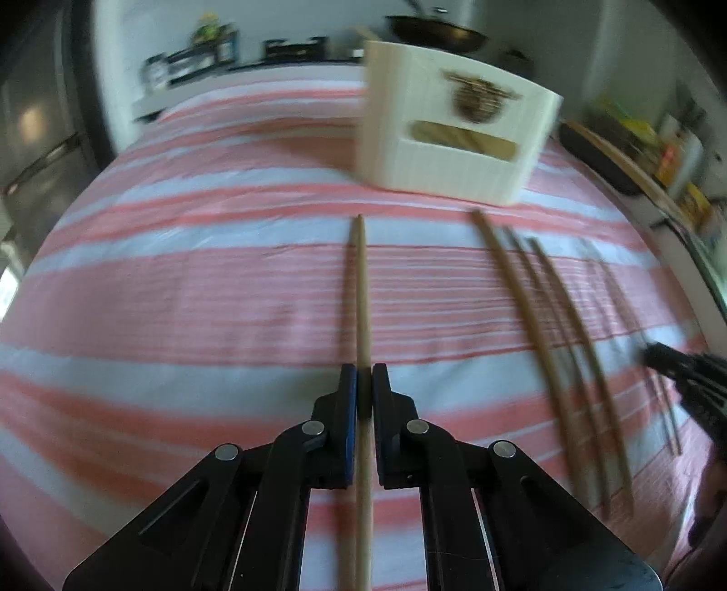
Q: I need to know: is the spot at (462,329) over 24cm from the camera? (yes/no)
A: No.
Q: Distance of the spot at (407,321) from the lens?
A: The camera sees the spot at (407,321) at a depth of 15.0cm.
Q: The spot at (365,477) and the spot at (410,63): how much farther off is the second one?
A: The camera's distance to the spot at (410,63) is greater than its distance to the spot at (365,477) by 3.5cm.
